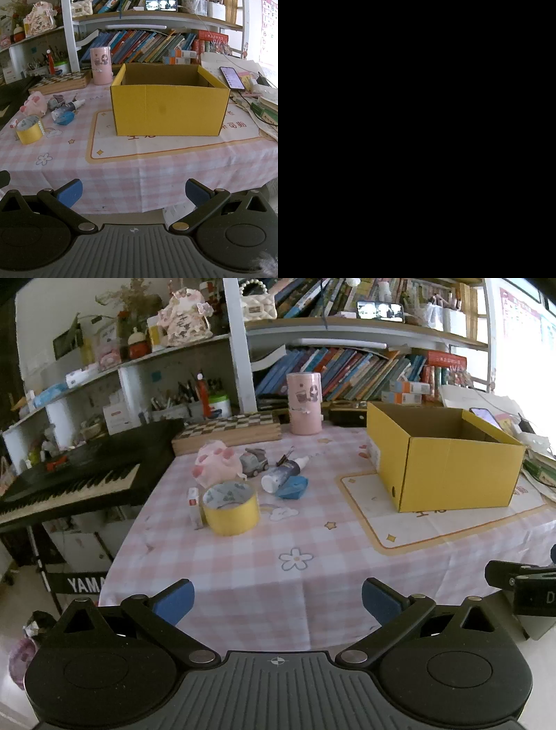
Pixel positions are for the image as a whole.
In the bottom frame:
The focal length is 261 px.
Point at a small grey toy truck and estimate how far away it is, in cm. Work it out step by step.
Location: (254, 461)
Edge pixels: (250, 448), (257, 474)
Size in pixels = √((257 − 250)² + (474 − 448)²) = 27 px
Physical size ≈ 5.2 cm
Distance from the camera = focal length × physical size ÷ size in pixels = 261 × 5.2 ÷ 27 = 50.3 cm
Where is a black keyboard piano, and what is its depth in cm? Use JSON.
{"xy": [70, 483], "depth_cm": 59.0}
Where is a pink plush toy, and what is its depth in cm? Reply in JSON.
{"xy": [217, 464], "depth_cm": 41.6}
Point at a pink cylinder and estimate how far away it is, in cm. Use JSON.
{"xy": [304, 403], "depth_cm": 60.2}
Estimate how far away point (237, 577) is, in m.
0.29
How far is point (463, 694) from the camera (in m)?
0.04
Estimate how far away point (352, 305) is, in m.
0.60
